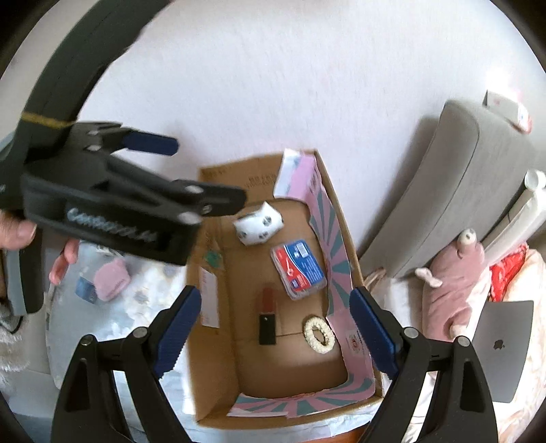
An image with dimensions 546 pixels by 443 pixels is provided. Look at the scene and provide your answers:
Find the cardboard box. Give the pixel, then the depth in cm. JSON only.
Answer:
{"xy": [218, 341], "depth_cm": 21.2}

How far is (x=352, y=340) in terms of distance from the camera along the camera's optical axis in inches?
7.64

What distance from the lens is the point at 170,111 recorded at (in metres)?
0.22

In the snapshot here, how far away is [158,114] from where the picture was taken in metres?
0.21

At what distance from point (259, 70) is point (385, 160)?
28.6 centimetres

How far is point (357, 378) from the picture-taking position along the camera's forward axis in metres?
0.18

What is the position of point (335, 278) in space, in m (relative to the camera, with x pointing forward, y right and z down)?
(0.235, 0.075, 0.060)

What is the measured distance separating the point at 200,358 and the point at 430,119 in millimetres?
498

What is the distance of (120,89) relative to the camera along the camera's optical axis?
166mm

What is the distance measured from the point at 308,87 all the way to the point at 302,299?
285 millimetres

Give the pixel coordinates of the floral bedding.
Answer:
(137, 324)

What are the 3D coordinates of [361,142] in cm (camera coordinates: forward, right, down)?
(31.7, 15.3, -14.5)

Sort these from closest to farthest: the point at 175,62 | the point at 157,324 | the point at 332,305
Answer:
the point at 157,324 → the point at 175,62 → the point at 332,305

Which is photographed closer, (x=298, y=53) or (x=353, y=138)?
(x=298, y=53)

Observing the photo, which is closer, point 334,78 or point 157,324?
point 157,324

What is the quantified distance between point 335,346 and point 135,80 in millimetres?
412

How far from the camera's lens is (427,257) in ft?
1.32

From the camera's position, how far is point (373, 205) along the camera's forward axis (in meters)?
0.46

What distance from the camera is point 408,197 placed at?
1.189 feet
